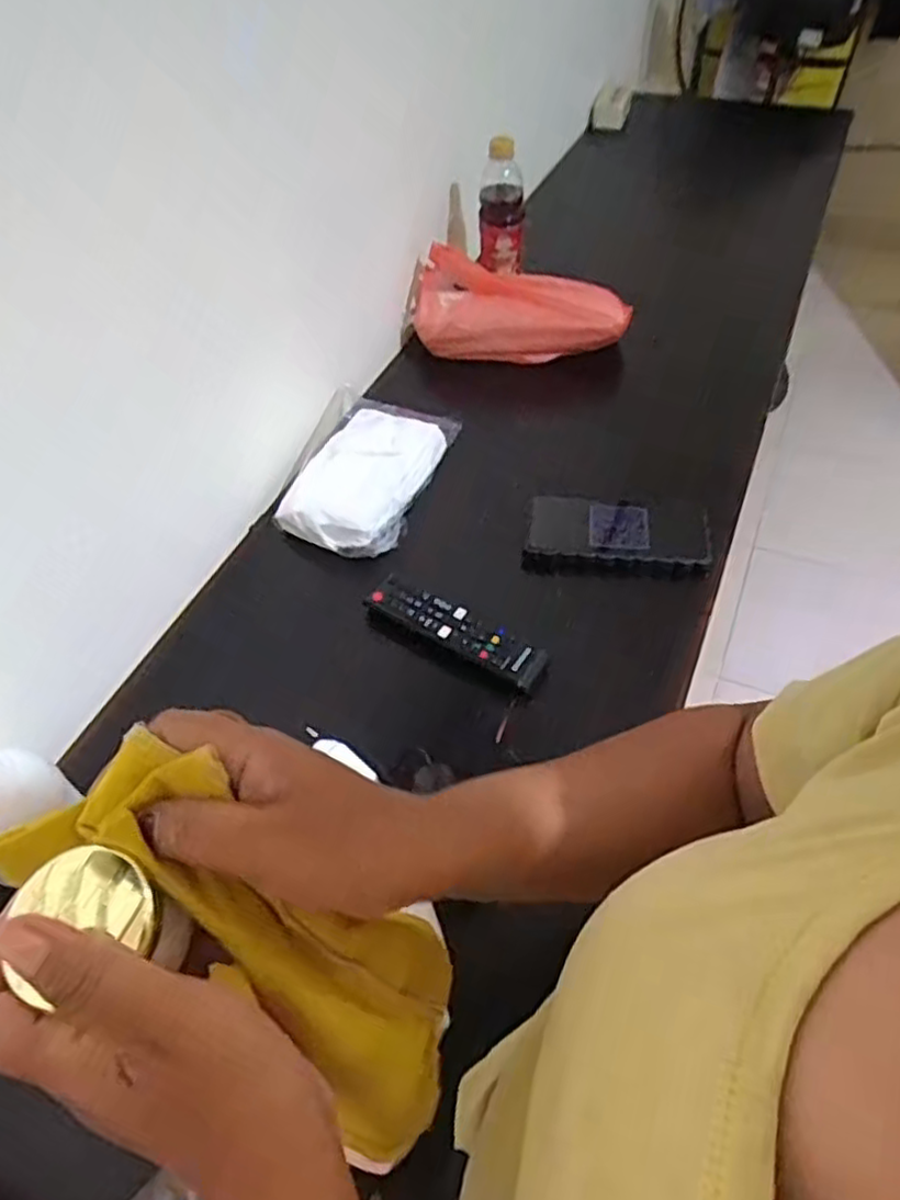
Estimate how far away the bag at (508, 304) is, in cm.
90.2
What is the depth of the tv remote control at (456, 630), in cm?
63.8
